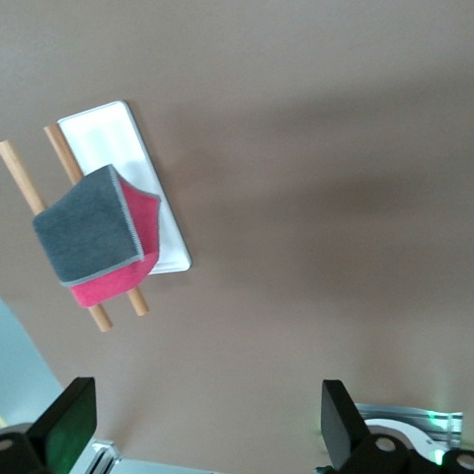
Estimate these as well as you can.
The alignment correction needed for the long white tray near 107,143 in the gripper's own frame is 150 mm left and 156 mm up.
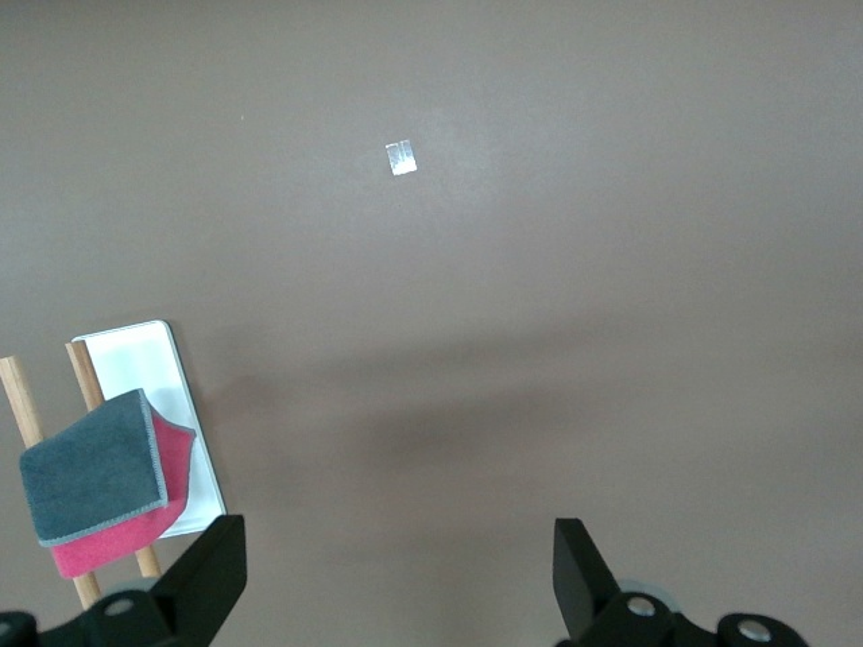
The alignment correction needed for the small white tag in the gripper's own frame is 25 mm left and 198 mm up.
